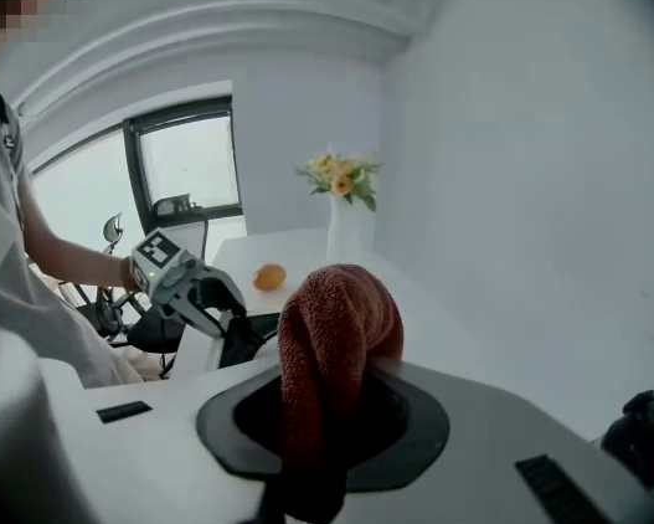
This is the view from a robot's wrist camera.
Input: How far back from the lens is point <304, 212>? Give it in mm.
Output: 1294 millimeters
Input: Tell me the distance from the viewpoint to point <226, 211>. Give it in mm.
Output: 1383 millimeters
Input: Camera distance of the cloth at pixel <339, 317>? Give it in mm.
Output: 75 millimeters
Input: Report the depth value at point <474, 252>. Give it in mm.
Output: 696 millimeters
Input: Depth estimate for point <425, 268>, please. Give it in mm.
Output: 1016 millimeters
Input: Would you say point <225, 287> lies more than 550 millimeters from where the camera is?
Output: nope
